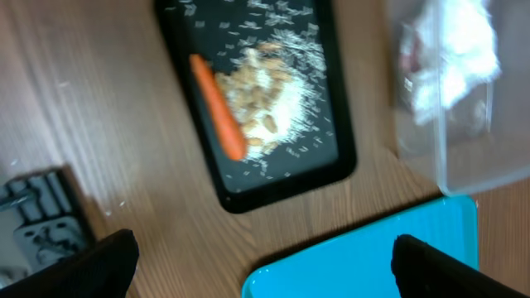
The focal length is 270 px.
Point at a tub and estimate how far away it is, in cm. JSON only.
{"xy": [464, 108], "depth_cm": 40.4}
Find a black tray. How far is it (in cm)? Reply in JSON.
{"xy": [339, 124], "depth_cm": 36.8}
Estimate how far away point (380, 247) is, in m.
0.450
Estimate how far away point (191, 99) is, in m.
0.326
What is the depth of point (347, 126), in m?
0.364
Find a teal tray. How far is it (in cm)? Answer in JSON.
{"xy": [348, 265], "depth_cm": 44.8}
